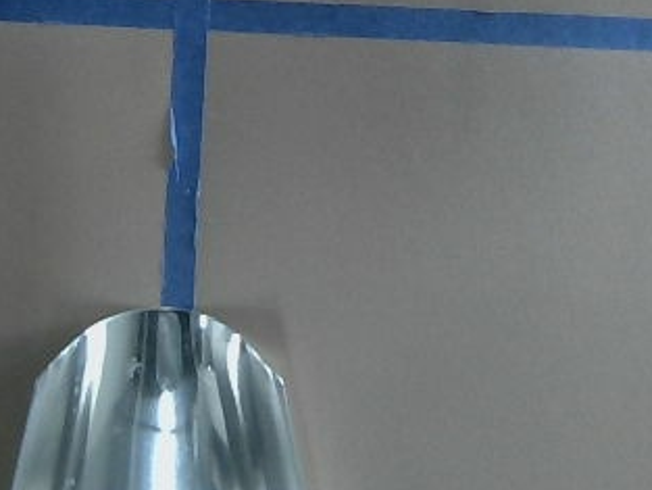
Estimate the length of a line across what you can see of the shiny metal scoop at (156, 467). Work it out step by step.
Physical span ~ 8.2 cm
Opposite edges: (17, 467), (298, 467)
Span in the image = 298 - 17 = 281 px
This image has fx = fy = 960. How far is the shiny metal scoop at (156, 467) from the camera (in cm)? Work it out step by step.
Depth = focal length * physical span / span in the image = 960 * 8.2 / 281 = 28.0 cm
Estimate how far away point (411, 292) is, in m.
0.299
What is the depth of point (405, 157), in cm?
29.6
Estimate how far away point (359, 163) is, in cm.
29.5
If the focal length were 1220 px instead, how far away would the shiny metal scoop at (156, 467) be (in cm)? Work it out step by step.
Depth = focal length * physical span / span in the image = 1220 * 8.2 / 281 = 35.6 cm
